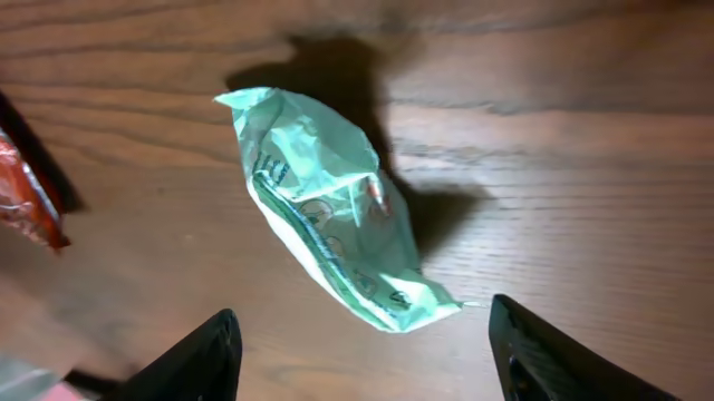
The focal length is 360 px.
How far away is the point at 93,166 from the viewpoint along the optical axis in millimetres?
215

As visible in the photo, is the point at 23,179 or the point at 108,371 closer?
the point at 23,179

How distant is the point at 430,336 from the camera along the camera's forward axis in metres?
0.21

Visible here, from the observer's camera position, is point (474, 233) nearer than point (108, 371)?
Yes

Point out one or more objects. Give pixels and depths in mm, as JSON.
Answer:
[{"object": "green packet", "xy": [329, 212], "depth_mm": 126}]

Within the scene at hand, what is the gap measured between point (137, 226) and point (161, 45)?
0.14 m

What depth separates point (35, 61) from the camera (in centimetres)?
17.7

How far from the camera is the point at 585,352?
0.206 feet

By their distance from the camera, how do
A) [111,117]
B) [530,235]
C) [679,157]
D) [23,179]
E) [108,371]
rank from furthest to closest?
[108,371] → [23,179] → [111,117] → [530,235] → [679,157]

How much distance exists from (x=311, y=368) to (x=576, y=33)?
0.901 feet

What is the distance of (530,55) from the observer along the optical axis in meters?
0.11

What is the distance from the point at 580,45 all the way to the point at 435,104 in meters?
0.04

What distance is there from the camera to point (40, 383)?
33.94 inches

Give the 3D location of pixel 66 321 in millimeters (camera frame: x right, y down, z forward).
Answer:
(-343, 147, 428)

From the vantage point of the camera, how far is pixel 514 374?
0.08 metres

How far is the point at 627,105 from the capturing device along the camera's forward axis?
10.6 cm

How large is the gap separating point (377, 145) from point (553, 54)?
0.07m

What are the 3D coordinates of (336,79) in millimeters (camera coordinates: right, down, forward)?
(-6, -43, 131)
